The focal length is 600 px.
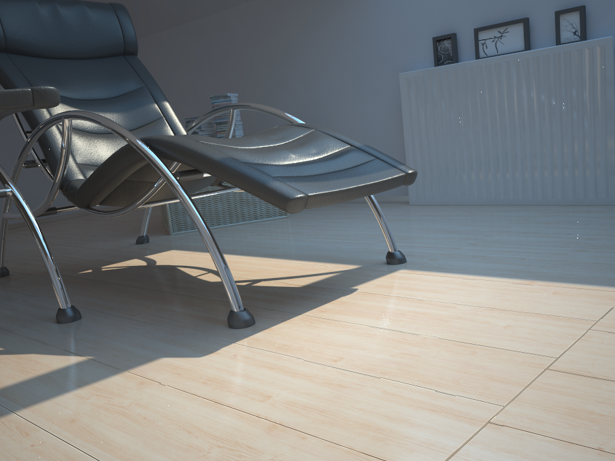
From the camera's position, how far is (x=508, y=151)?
323cm

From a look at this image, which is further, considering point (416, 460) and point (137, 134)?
point (137, 134)

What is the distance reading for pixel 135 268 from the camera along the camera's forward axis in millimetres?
2677

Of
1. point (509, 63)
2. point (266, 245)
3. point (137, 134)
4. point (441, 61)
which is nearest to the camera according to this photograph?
point (137, 134)

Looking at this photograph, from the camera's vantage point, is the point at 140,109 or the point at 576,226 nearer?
the point at 576,226

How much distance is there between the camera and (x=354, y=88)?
13.1ft

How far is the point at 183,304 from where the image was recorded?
198cm

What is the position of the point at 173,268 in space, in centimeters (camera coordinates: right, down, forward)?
(-57, 16, 260)

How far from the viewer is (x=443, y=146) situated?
3494 millimetres

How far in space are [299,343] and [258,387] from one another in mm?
256

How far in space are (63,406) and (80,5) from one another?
2218 mm

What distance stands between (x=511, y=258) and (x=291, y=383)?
1.15m

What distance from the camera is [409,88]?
3.57 meters

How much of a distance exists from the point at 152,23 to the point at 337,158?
380 cm

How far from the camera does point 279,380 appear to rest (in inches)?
50.1

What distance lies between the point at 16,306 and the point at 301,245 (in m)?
1.20

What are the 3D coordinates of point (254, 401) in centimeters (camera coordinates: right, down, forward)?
(-10, 34, 118)

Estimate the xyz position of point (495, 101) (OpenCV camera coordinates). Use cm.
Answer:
(101, -69, 322)

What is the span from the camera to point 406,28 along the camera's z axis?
365 cm

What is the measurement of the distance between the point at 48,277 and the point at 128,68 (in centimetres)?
106

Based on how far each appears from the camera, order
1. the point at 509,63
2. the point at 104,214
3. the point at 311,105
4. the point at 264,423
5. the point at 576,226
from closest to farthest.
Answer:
the point at 264,423
the point at 104,214
the point at 576,226
the point at 509,63
the point at 311,105

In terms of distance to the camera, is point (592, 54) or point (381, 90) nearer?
point (592, 54)

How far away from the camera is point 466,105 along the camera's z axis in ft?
11.0
